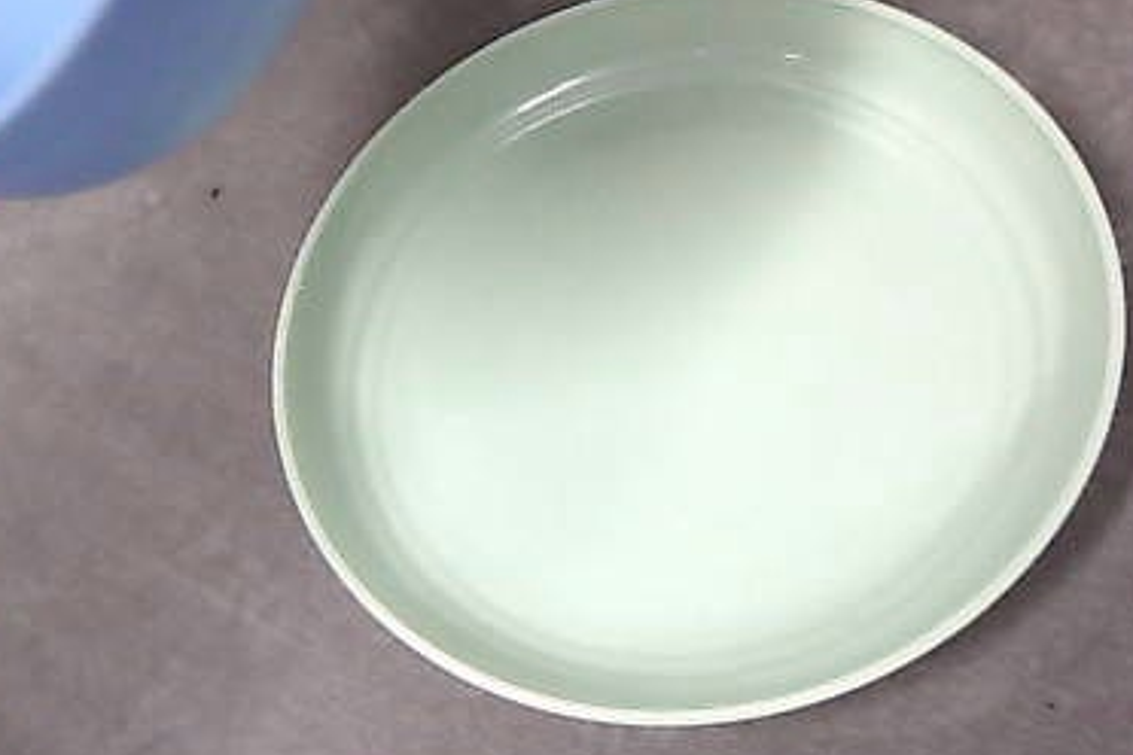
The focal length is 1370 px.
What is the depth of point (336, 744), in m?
0.347
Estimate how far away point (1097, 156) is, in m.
0.347
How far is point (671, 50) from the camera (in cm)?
38.1
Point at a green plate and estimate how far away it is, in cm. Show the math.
Position in the image: (695, 360)
Endpoints: (275, 353), (1122, 353)
Span in pixels = 1122 - 275 = 847 px
Real span: about 20.1 cm
Depth = focal length * real span / span in pixels = 1370 * 20.1 / 847 = 32.5 cm
